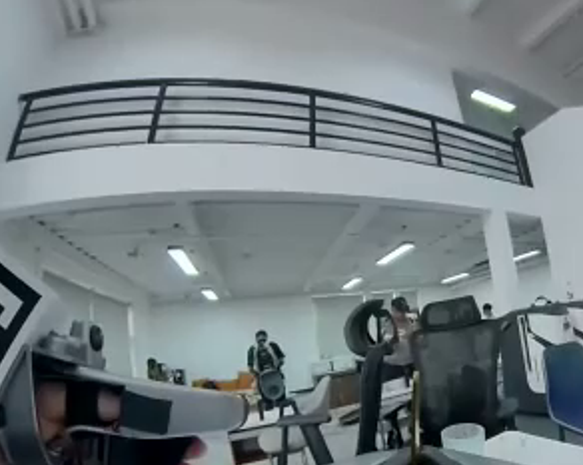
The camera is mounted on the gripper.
How do the point at 478,414 and the point at 264,176 compare, which is closer to the camera? point at 478,414
Compute the depth of the point at 330,108 in camera coordinates. Report lengths in m. Leave out the unit. 3.3
How far is it from the point at 200,84 over to the point at 508,166? Report lengths in m. Leave out the unit. 3.9
How far is the point at 264,176 located from the point at 330,108? Report lengths in m. Leave out the unit. 1.2
Give the 3D distance separating the point at 312,336 and the point at 478,414. Report lengths in m. Leave out the unit. 5.6
From where this photo was taken, how far away is the point at 312,336? Report lengths in m. Leave out the unit. 6.5
Check which of the point at 508,166 and the point at 434,170 is farther from the camera. point at 508,166
